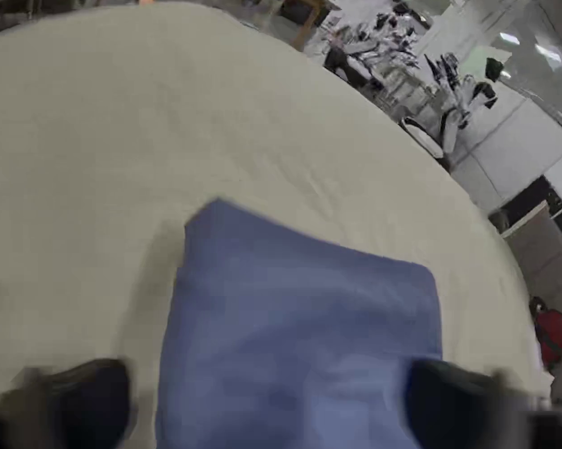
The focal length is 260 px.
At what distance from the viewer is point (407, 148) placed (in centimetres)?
74.9

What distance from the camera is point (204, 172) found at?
222 mm

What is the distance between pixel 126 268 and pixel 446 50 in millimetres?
6435

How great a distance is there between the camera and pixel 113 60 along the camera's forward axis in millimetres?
259

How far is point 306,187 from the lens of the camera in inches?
11.33

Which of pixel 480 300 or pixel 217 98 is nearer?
pixel 217 98

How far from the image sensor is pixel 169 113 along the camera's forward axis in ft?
0.808

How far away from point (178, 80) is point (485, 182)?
350.7 centimetres

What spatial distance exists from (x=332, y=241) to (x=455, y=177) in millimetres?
3685

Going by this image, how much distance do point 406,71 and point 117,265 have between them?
14.659 ft

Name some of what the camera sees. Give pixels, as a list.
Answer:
- shirt (293, 337)

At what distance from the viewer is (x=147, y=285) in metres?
0.145

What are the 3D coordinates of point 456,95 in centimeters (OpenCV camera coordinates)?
(163.1, -121.0, 182.1)

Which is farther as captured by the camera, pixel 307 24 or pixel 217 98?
pixel 307 24

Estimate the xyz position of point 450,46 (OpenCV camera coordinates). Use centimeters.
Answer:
(361.1, -381.5, 380.1)

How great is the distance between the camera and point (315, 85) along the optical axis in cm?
61.1

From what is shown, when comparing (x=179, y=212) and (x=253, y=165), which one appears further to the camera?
(x=253, y=165)

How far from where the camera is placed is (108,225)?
152mm
